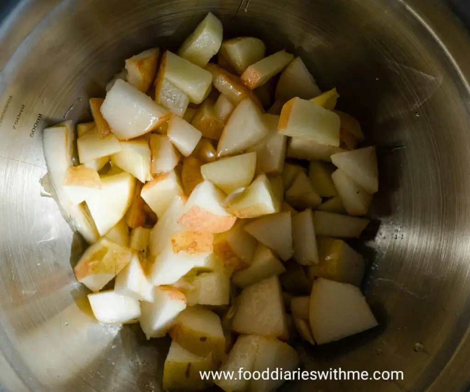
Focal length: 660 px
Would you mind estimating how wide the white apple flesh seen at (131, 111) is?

2.5 cm.

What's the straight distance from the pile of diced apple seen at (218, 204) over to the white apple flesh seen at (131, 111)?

5.1 cm.

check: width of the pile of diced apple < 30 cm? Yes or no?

Yes.

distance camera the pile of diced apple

26.4 cm.

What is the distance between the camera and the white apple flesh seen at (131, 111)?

26.3 cm.

